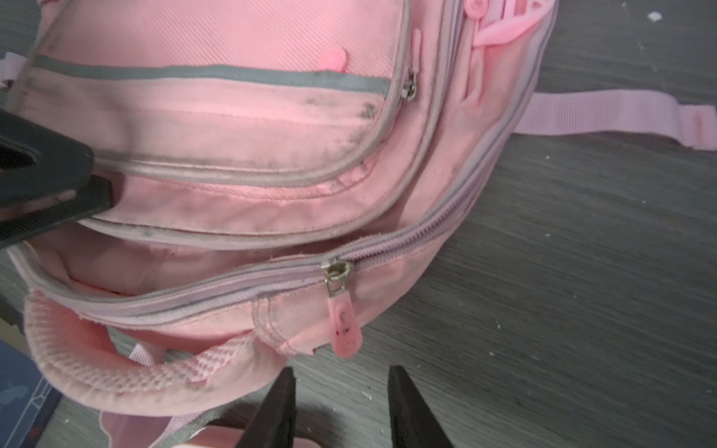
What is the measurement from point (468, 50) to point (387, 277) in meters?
0.127

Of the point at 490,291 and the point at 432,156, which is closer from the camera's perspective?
the point at 432,156

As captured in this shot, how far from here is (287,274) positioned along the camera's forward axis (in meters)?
0.111

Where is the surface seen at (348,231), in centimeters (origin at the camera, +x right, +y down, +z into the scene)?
(-0.6, 0.3, 13.2)

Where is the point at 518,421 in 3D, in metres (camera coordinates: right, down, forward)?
(0.082, 0.095, 0.143)

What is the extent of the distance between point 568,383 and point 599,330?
0.032m

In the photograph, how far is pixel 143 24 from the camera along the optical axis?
0.155m

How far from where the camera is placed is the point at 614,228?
0.533 feet

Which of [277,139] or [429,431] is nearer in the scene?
[429,431]

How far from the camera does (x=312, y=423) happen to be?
0.151 meters

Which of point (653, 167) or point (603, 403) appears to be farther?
point (653, 167)

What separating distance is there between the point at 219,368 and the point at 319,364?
6.4 cm

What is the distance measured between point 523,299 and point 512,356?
30 millimetres

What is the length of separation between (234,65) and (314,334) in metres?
0.136

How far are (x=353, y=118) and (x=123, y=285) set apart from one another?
14.1 centimetres

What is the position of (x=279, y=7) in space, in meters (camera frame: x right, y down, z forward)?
(-0.046, -0.117, 0.153)

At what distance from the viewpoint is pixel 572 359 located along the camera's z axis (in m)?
0.148

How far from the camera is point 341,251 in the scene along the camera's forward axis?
0.109 metres

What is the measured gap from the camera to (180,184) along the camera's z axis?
140 millimetres

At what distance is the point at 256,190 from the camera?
13.7 cm

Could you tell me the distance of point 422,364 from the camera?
15.4 centimetres

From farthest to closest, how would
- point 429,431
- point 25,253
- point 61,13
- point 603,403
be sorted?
point 61,13 → point 603,403 → point 25,253 → point 429,431

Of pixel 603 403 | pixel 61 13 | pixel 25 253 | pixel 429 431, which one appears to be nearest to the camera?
pixel 429 431
